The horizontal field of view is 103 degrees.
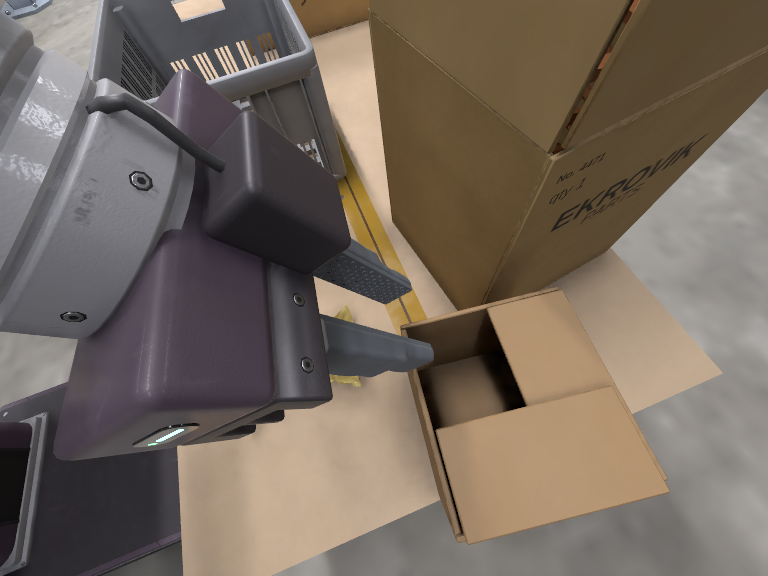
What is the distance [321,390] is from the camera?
85mm

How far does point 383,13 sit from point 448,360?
0.360 m

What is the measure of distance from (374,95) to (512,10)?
0.623 m

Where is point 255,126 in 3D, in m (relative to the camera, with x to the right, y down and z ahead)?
(-0.033, -0.042, 0.079)

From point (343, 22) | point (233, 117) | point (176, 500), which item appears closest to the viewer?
point (233, 117)

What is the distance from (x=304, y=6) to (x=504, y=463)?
104.9 centimetres

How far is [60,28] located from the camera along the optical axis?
2.175 metres

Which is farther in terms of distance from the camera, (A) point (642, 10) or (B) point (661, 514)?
(B) point (661, 514)

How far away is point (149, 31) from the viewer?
0.601 metres

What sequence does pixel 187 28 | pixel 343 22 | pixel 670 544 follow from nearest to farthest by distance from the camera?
pixel 187 28, pixel 670 544, pixel 343 22

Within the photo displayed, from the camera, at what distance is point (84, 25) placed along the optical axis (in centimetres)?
215.8

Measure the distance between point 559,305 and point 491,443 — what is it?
0.119m

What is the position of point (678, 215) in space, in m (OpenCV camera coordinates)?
(0.975, -0.240, 1.018)

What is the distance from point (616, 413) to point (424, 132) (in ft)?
0.878

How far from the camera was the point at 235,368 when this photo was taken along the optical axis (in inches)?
2.63

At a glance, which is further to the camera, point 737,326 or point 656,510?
point 737,326

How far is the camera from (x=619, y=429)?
19.9cm

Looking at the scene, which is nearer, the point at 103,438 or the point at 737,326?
the point at 103,438

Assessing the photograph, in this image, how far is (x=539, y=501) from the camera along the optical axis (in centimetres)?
18.6

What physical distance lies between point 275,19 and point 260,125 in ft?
2.578

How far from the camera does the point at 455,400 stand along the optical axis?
1.285 feet

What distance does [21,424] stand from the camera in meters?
0.635

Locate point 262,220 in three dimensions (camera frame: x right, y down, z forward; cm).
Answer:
(-3.0, -1.7, 7.6)
